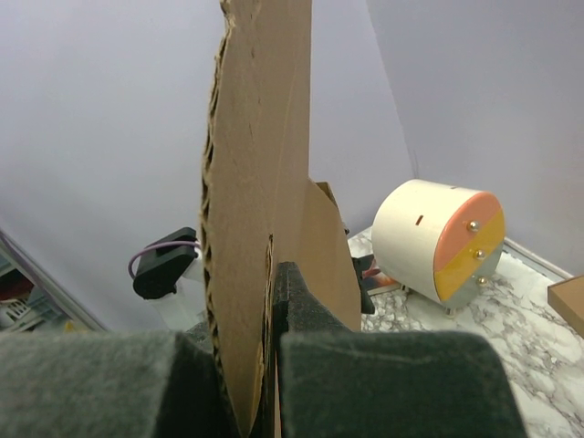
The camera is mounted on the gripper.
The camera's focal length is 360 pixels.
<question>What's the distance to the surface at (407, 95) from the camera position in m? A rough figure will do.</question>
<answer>0.97 m</answer>
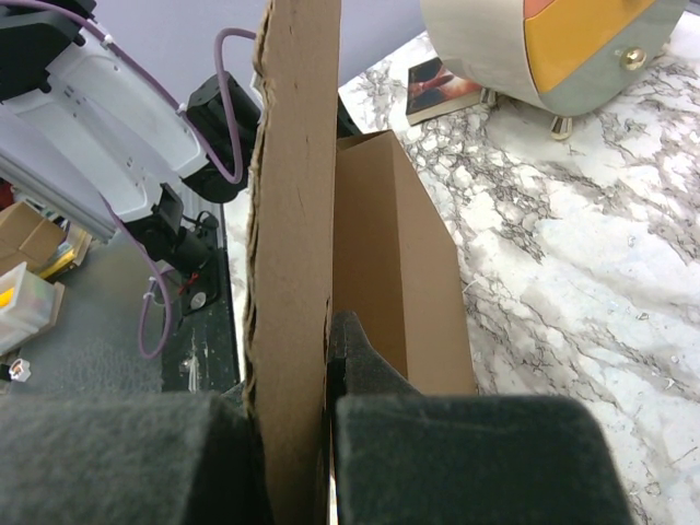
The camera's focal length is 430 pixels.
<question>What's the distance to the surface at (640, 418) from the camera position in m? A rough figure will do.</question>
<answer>0.33 m</answer>
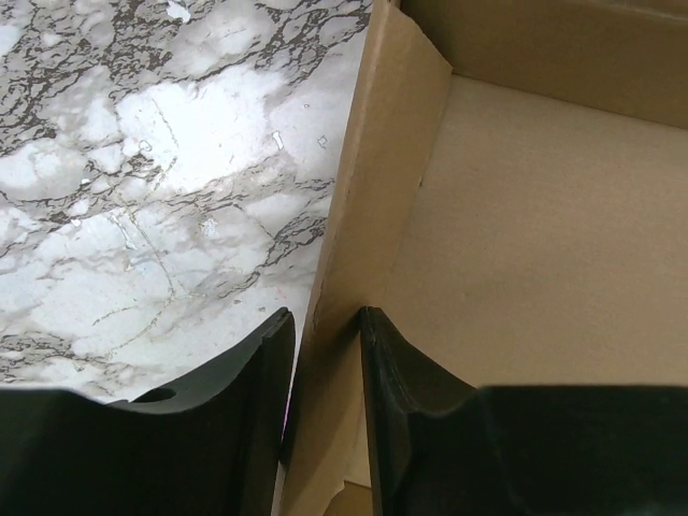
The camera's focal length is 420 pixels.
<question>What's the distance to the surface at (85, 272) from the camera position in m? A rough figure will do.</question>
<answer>0.18 m</answer>
